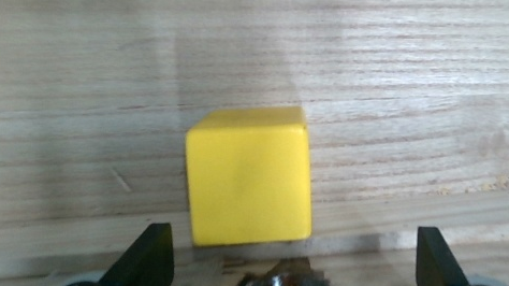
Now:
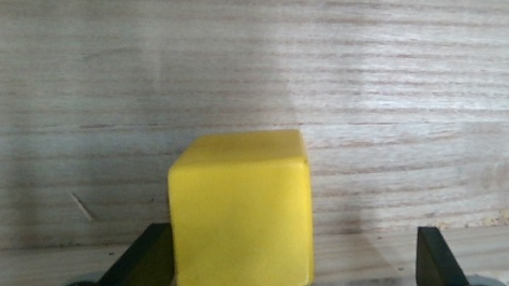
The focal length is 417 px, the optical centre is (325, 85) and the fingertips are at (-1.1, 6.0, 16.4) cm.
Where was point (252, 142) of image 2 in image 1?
[260, 114]
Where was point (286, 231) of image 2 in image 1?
[286, 189]
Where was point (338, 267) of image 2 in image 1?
[349, 225]
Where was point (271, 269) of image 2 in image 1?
[274, 222]
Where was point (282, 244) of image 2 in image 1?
[284, 201]
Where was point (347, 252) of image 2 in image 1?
[357, 214]
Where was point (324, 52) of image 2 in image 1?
[331, 35]
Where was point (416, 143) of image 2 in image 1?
[416, 116]
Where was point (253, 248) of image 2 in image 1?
[259, 204]
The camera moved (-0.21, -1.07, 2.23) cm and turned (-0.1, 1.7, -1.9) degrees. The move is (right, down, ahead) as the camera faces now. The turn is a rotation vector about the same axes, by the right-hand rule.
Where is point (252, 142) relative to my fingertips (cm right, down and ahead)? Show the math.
Match in image 1: (260, 114)
Lens distortion: small
With the camera's turn undone = (260, 114) rotated by (0.1, -1.7, 1.9) degrees = (246, 111)
Disparity in y = 111 - 142 = -31 px
Pixels from centre = 111 - 85 = 26 px
Depth = (focal length · move down - pixels from centre · move ahead) / disparity = (417 · (-1.07) - 26 · 2.23) / (-31) = (-446.19 - 57.98) / (-31) = -504.17 / (-31) = 16.3 cm
Right of the camera = (x - centre x) · depth / focal length = (252 - 325) · 16.3 / 417 = -2.9 cm
Down from the camera = (y - centre y) · depth / focal length = (142 - 85) · 16.3 / 417 = 2.2 cm
Offset = (right, down, depth) - fingertips = (-2.9, 2.2, 16.3) - (-1.1, 6.0, 16.4) = (-1.8, -3.8, -0.1) cm
Is that point where the fingertips would close? no
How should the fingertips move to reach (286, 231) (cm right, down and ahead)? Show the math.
Match in image 1: (286, 189)
Lens distortion: small
With the camera's turn undone = (286, 189) rotated by (0.1, -1.7, 1.9) degrees = (270, 187)
Disparity in y = 187 - 231 = -44 px
Pixels from centre = 187 - 85 = 102 px
Depth = (focal length · move down - pixels from centre · move ahead) / disparity = (417 · (-1.07) - 102 · 2.23) / (-44) = (-446.19 - 227.46) / (-44) = -673.65 / (-44) = 15.3 cm
Right of the camera = (x - centre x) · depth / focal length = (286 - 325) · 15.3 / 417 = -1.4 cm
Down from the camera = (y - centre y) · depth / focal length = (231 - 85) · 15.3 / 417 = 5.4 cm
Offset = (right, down, depth) - fingertips = (-1.4, 5.4, 15.3) - (-1.1, 6.0, 16.4) = (-0.3, -0.6, -1.1) cm
Is that point where the fingertips would close? yes
